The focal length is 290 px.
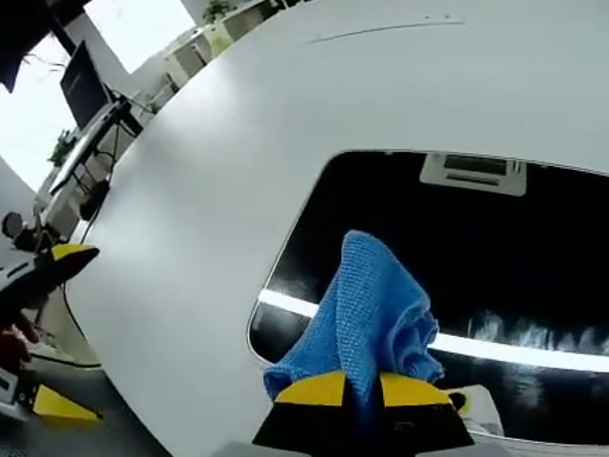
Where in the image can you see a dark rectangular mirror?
[541,266]

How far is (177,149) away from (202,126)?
54mm

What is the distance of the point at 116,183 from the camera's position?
535 millimetres

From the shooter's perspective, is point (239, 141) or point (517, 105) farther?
point (239, 141)

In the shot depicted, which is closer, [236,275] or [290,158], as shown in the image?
[236,275]

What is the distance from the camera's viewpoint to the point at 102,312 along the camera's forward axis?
0.286m

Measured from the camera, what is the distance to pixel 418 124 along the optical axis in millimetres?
219

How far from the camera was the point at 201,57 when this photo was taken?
13.221ft

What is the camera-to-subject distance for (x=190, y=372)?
0.184 metres

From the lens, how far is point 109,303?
0.288m

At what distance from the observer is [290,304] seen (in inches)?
6.78

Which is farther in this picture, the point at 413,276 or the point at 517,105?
the point at 517,105

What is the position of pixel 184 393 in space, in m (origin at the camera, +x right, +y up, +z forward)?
(-0.091, -0.117, 0.176)

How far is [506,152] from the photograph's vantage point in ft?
0.545

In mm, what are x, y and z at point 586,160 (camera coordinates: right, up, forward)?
(195, 52, 131)

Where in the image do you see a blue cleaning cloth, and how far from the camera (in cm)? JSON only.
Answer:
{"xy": [364, 315], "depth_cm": 10.8}

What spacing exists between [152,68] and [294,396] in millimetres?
5413

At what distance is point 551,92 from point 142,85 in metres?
5.313
